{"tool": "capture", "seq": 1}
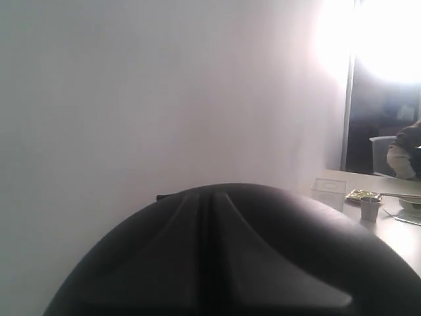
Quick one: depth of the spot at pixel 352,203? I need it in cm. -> 143 cm
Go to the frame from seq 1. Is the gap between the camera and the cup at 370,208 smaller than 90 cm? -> no
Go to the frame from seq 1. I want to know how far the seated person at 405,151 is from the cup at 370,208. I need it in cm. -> 65 cm
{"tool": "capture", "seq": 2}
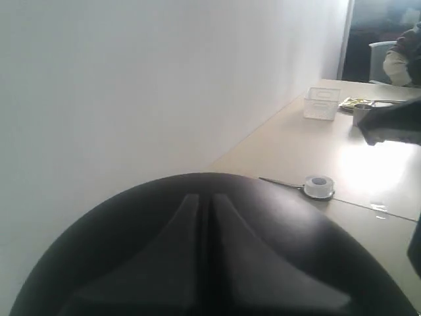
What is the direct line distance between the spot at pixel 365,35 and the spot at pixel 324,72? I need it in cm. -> 76 cm
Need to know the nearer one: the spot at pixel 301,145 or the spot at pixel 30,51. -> the spot at pixel 30,51
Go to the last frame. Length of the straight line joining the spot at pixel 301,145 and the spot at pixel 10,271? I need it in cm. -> 90 cm
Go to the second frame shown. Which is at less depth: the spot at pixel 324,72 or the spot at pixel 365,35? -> the spot at pixel 324,72
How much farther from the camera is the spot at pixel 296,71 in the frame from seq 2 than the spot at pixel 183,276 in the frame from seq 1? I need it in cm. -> 144 cm
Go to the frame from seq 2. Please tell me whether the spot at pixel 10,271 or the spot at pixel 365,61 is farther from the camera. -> the spot at pixel 365,61
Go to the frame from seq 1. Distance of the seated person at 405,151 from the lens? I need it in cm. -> 172 cm
